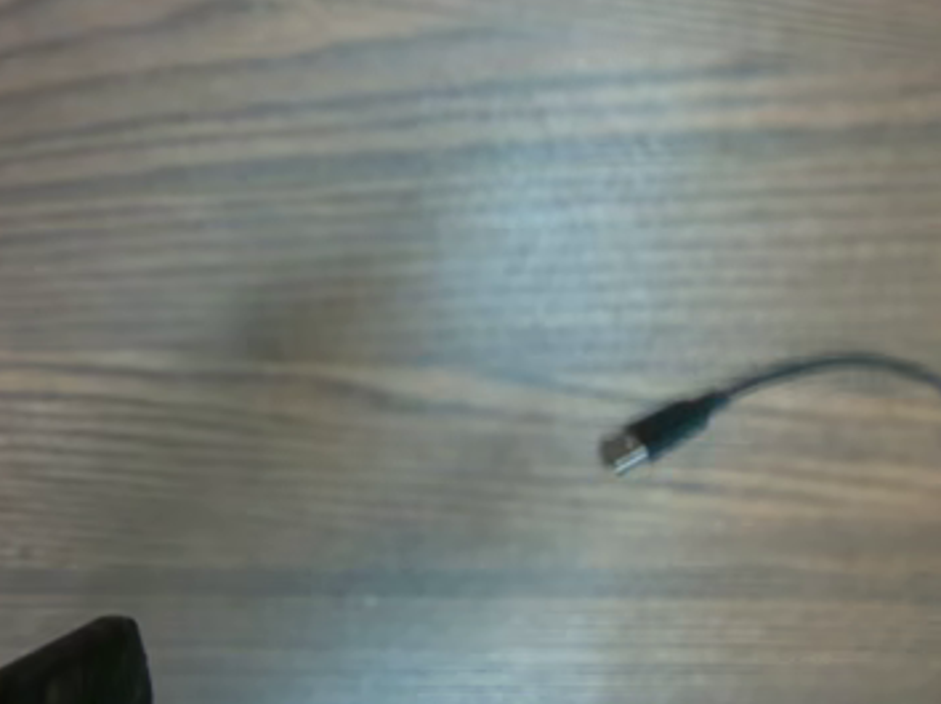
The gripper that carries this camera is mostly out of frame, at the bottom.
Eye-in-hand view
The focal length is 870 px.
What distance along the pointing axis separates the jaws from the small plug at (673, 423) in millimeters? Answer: 207 millimeters
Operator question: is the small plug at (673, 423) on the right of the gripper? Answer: Yes
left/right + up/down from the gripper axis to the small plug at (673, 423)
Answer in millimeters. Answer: 31 millimeters to the right, 87 millimeters down
